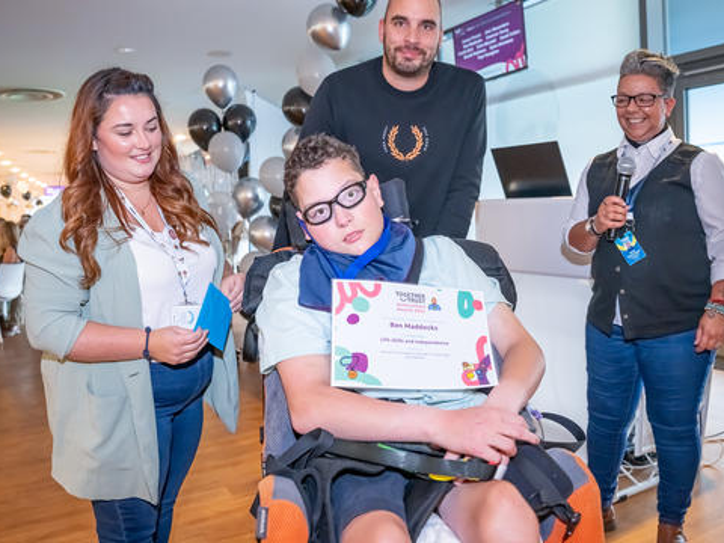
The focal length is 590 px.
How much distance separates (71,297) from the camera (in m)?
1.35

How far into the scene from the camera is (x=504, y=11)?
17.9 ft

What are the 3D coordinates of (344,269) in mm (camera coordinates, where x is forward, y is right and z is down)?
(1387, -41, -5)

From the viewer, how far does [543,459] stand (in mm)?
1211

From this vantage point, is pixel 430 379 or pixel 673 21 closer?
pixel 430 379

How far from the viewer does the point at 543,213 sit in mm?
2789

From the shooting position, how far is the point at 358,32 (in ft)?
21.2

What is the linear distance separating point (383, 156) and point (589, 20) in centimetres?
429

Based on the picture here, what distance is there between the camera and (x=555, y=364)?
9.18 feet

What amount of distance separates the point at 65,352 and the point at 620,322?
1.74m

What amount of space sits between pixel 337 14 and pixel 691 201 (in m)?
3.30

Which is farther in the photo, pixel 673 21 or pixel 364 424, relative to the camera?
pixel 673 21

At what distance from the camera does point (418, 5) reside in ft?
5.80

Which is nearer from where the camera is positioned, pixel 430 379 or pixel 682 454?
pixel 430 379

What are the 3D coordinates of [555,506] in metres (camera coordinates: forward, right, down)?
(1.14, 0.37, 0.45)

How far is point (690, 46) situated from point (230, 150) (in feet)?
12.9

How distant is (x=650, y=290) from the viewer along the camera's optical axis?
2.00m

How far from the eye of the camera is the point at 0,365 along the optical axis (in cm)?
598

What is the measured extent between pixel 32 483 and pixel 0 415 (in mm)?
1493

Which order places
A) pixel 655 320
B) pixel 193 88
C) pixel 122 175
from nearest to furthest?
pixel 122 175
pixel 655 320
pixel 193 88

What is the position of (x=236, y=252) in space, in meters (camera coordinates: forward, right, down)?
(7.16, -1.53, -0.23)

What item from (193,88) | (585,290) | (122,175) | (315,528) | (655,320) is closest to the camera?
(315,528)

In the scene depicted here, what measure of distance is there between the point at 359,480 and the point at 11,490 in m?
2.64
